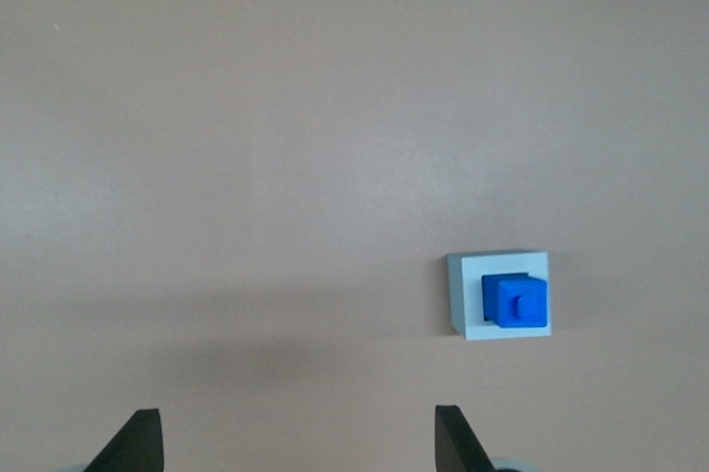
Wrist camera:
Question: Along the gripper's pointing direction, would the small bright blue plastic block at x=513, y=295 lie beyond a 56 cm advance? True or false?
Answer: false

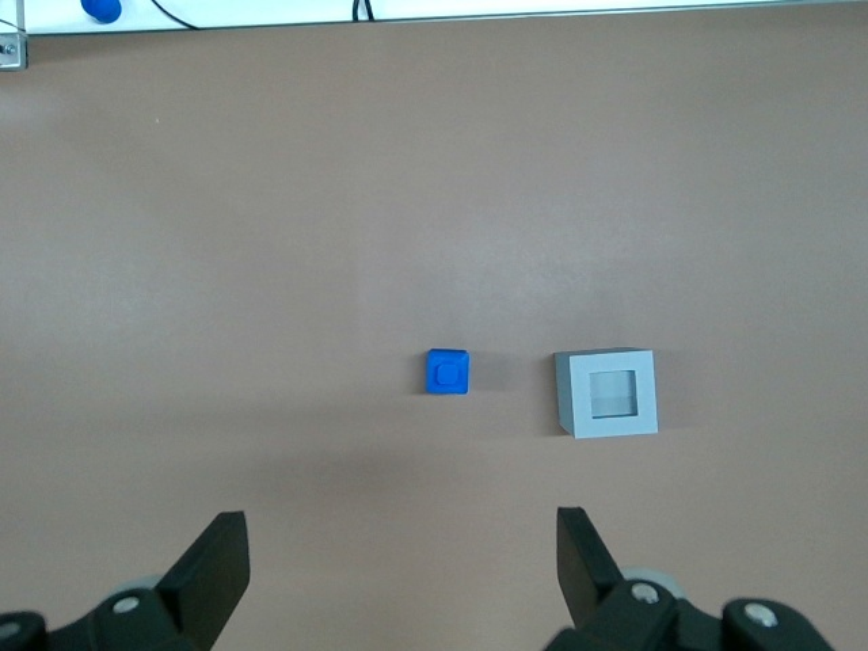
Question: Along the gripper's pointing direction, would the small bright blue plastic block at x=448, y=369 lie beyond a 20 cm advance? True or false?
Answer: true

